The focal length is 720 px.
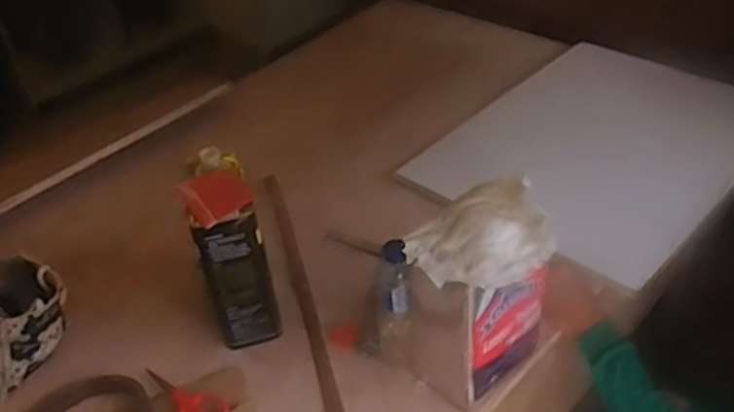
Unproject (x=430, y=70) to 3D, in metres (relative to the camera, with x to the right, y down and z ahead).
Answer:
(0.145, -0.310, 1.632)

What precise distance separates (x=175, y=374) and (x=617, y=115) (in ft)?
3.048

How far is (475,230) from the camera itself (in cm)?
84.2

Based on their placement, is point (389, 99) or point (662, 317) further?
point (662, 317)

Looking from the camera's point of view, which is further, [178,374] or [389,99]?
[389,99]

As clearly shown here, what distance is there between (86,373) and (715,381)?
1.420 metres

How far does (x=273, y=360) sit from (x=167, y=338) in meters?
0.162

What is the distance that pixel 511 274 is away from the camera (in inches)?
32.44

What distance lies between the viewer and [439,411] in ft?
3.032

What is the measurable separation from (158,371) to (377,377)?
12.82 inches

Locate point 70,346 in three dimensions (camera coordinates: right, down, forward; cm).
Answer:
(-44.0, 20.9, 106.1)

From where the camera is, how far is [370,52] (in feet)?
5.705

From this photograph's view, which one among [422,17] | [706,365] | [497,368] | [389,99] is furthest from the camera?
[422,17]

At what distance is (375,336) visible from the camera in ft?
3.287

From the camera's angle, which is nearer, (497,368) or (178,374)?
(497,368)

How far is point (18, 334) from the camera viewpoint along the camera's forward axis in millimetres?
978

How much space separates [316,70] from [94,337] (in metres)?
0.832

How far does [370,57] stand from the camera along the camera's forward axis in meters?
1.713

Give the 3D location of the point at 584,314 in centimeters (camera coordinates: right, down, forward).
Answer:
(32.2, 16.1, 105.9)

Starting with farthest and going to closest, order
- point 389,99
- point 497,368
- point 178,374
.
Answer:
1. point 389,99
2. point 178,374
3. point 497,368

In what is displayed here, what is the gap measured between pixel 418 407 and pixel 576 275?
0.315m

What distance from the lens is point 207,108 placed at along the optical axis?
153.7 centimetres

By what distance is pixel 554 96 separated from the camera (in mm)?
1402
